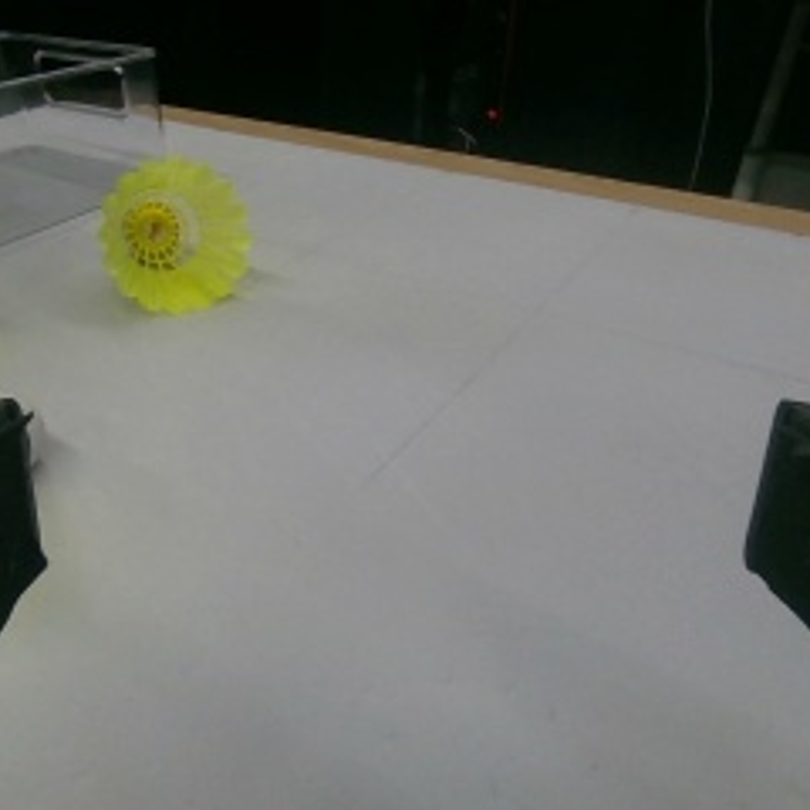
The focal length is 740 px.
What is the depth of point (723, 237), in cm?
37.7
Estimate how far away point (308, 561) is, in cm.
19.8
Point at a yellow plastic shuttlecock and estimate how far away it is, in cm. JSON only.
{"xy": [173, 231], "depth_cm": 33.0}
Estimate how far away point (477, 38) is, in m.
1.770
